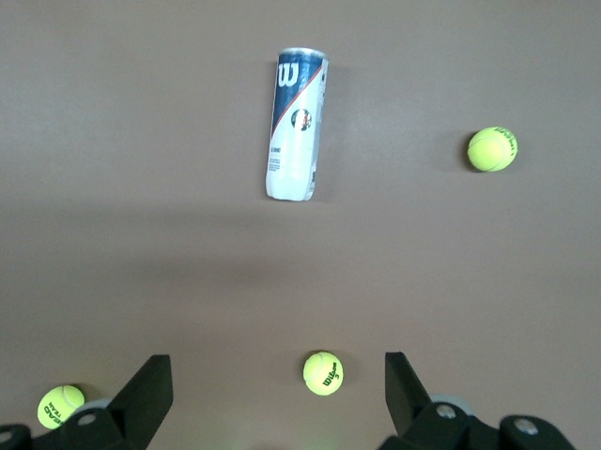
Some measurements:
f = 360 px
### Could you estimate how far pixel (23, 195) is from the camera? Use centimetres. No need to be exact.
~60 centimetres

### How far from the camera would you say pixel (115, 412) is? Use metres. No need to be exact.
~0.11 metres

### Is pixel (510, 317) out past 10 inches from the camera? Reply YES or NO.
YES

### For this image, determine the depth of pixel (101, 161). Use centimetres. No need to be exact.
~59 centimetres

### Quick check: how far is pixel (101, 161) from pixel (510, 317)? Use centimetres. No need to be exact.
~75 centimetres

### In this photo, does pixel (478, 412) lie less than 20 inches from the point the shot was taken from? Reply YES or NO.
NO

